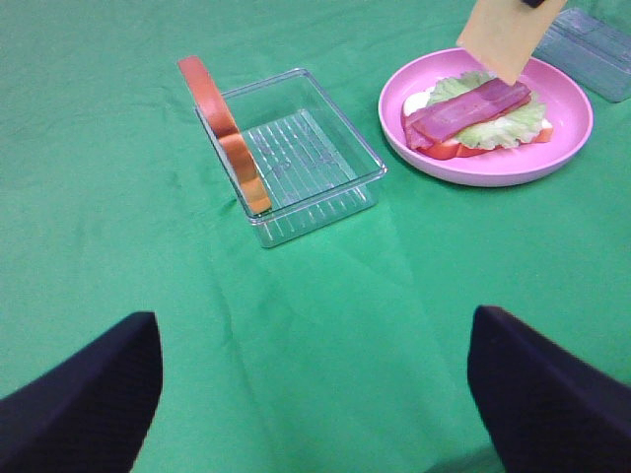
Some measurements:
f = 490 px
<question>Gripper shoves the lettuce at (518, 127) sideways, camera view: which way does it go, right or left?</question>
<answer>right</answer>
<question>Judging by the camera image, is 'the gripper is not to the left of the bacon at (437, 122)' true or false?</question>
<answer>false</answer>
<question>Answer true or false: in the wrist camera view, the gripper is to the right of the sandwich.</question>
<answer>false</answer>
